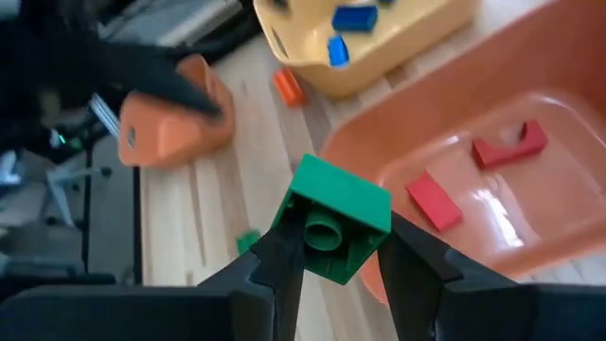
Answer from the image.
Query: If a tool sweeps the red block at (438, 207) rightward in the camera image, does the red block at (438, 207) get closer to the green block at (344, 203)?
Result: no
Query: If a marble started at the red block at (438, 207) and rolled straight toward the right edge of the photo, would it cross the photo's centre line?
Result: no
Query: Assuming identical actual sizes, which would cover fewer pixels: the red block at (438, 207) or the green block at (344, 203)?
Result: the red block
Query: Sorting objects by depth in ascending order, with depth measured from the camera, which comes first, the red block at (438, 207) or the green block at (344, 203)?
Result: the green block
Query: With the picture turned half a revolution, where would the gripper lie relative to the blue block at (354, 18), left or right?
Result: right
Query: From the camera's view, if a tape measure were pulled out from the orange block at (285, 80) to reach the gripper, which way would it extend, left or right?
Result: right
